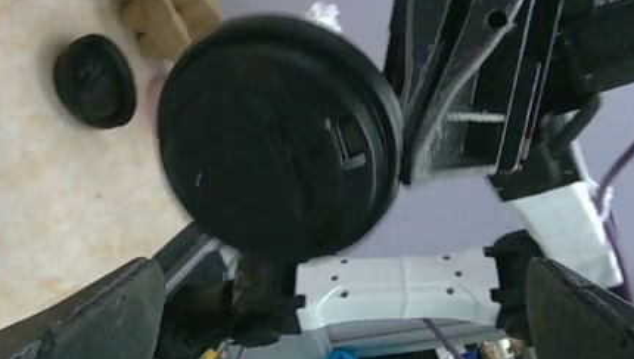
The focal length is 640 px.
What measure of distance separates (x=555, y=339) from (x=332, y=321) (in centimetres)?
52.9

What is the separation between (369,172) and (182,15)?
24.23 inches

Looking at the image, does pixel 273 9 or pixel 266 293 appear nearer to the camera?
pixel 266 293

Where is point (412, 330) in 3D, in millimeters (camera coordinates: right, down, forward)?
(148, 234, 988)

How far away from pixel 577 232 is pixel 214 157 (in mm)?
355

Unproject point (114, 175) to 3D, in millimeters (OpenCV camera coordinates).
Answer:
(-206, -5, 657)

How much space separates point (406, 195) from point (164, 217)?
364 millimetres

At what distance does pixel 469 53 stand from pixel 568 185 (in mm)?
214

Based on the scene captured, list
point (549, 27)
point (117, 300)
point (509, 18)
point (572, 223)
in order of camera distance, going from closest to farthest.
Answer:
point (117, 300)
point (509, 18)
point (549, 27)
point (572, 223)

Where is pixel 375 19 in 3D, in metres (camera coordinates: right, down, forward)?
(0.078, -0.212, 0.847)

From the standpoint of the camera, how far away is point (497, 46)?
27.2 cm

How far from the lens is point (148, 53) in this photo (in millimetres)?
740

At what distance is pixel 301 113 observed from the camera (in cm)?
20.3

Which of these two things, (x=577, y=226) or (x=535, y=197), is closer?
(x=535, y=197)

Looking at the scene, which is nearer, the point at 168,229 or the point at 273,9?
the point at 168,229

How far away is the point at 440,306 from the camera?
0.599 metres

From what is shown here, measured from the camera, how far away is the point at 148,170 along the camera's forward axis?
27.92 inches

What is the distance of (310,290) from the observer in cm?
61.9

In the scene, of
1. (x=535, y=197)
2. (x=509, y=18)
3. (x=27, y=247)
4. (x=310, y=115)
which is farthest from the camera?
(x=27, y=247)

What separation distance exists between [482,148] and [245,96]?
122 mm

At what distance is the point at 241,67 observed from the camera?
0.202 m

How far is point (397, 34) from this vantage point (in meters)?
0.294

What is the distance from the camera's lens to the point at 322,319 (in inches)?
24.48
